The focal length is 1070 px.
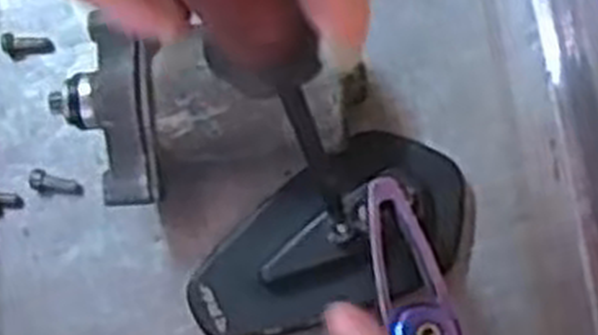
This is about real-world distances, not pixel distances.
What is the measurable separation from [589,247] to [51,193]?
0.666 feet

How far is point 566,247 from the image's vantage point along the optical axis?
39.3 centimetres

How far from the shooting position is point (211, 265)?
395mm

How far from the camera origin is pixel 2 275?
41.0cm

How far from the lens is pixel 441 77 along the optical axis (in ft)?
1.348

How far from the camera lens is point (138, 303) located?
402mm

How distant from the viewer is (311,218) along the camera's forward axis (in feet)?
1.265

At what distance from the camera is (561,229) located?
15.49 inches

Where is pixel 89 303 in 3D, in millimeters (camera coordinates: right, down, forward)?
(-80, 52, 405)

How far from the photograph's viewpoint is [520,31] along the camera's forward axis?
41.4cm

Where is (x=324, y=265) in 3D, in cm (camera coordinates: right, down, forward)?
(0.9, 3.5, 38.5)

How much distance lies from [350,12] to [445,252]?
8.37 inches

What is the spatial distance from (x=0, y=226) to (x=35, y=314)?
38 mm

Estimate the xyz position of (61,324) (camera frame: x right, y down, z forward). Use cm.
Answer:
(-9.0, 6.0, 40.3)

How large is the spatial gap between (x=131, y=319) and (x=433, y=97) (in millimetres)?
142

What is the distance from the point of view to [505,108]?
406mm

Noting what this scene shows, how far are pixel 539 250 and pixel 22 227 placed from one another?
0.646 feet

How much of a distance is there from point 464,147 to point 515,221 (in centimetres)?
3.3
